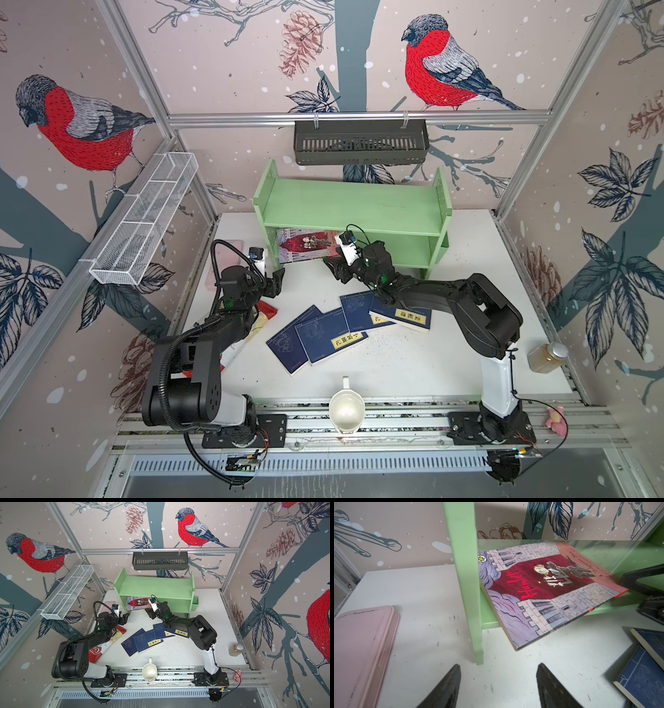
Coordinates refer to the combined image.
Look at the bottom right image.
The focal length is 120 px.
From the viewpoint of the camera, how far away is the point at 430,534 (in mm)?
343

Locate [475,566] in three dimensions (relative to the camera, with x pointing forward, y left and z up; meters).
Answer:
(0.068, 0.013, 0.020)

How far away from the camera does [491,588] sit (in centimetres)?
13.2

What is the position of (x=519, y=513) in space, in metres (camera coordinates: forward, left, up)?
(0.378, -0.069, 0.274)

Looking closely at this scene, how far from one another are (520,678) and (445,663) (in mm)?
131

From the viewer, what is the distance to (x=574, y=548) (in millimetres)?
218

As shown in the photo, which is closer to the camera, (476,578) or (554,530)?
(476,578)

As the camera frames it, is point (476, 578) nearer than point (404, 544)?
Yes

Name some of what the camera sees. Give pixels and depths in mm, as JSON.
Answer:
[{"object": "plain pink case", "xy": [360, 644], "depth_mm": 182}]

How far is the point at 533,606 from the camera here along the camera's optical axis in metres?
0.123

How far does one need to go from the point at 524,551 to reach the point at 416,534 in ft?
1.082

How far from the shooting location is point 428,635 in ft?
0.761

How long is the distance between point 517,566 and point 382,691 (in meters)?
0.263

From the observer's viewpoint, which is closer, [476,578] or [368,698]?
[476,578]

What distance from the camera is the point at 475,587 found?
0.258 ft

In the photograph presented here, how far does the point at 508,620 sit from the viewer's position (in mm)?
110

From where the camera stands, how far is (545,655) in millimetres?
225

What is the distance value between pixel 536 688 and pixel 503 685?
0.179 ft
